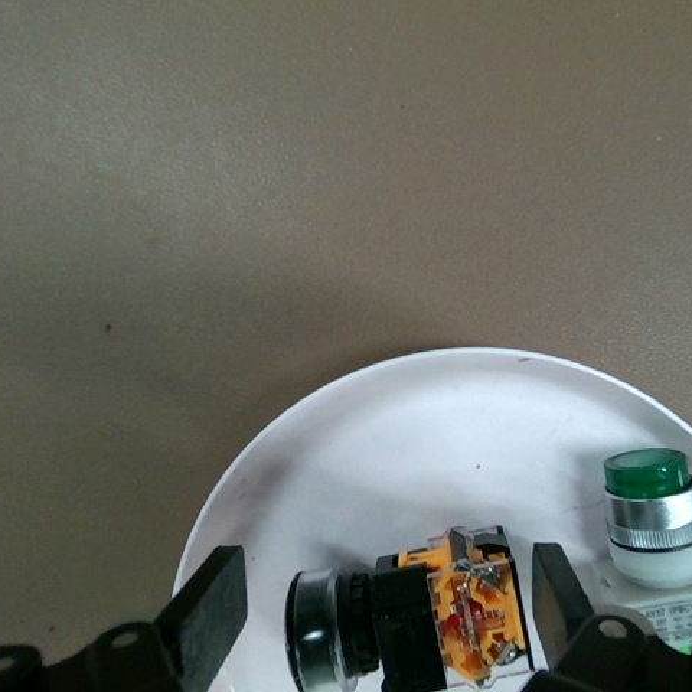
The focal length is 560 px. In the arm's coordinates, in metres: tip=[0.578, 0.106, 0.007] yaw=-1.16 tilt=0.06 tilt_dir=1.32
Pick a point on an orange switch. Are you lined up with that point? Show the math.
Orange switch: pixel (443, 622)
Spot straight below the gripper: (390, 563)
Offset right in the picture ≈ 0.015 m
Offset up in the picture ≈ -0.010 m
Picture right, in the arm's axes = (cos(yaw), sin(yaw)) = (cos(-1.16), sin(-1.16)) = (0.399, -0.917)
Picture up, in the arm's axes = (-sin(yaw), cos(yaw)) = (0.917, 0.399)
Move = offset right × picture right + offset up × picture up = 0.015 × (0.399, -0.917) + (-0.010) × (0.917, 0.399) = (-0.003, -0.018) m
New position = tip + move = (0.578, 0.106) + (-0.003, -0.018) = (0.575, 0.088) m
Length of the move = √((-0.003)² + (-0.018)²) = 0.018 m
Lined up (within 0.02 m)? 0.018 < 0.02, so yes
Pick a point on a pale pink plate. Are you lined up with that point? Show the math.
Pale pink plate: pixel (394, 434)
Spot straight below the gripper: (390, 563)
Offset right in the picture ≈ 0.000 m
Offset up in the picture ≈ 0.035 m
Picture right, in the arm's axes = (cos(yaw), sin(yaw)) = (cos(-1.16), sin(-1.16)) = (0.399, -0.917)
Picture up, in the arm's axes = (-sin(yaw), cos(yaw)) = (0.917, 0.399)
Move = offset right × picture right + offset up × picture up = 0.000 × (0.399, -0.917) + 0.035 × (0.917, 0.399) = (0.032, 0.014) m
New position = tip + move = (0.578, 0.106) + (0.032, 0.014) = (0.610, 0.120) m
Length of the move = √(0.032² + 0.014²) = 0.035 m
Lined up (within 0.02 m)? 0.035 ≥ 0.02, so no
